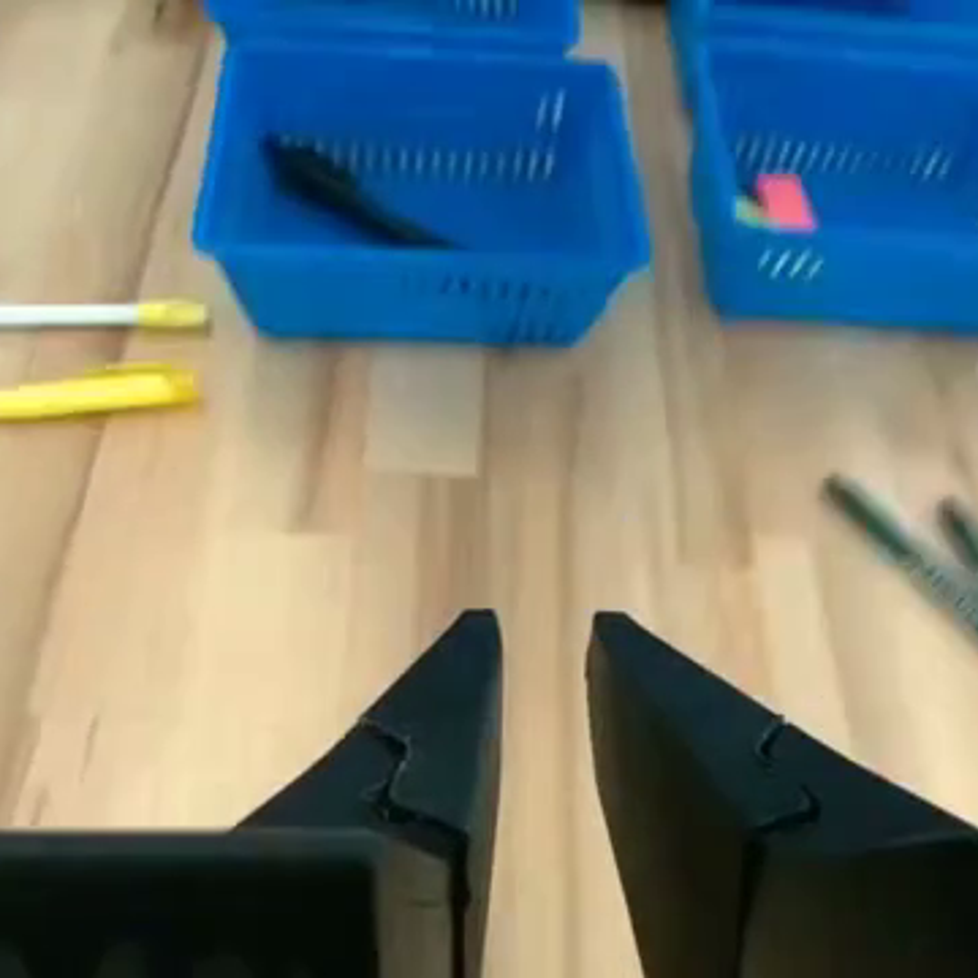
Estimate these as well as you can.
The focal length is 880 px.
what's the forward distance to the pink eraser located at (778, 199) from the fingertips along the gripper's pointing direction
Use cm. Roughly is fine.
32 cm forward.
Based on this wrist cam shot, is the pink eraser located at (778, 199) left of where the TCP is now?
no
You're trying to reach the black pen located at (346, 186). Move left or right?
My answer: left.
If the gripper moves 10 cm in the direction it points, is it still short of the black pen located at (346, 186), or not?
yes
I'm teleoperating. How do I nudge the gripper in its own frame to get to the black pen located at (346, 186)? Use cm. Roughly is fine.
Using the gripper's own axes, the move from the fingertips to the black pen located at (346, 186) is 6 cm left, 5 cm up and 28 cm forward.
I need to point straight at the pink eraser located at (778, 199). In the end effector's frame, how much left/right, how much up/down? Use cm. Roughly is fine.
Move the gripper 13 cm right and 4 cm up.
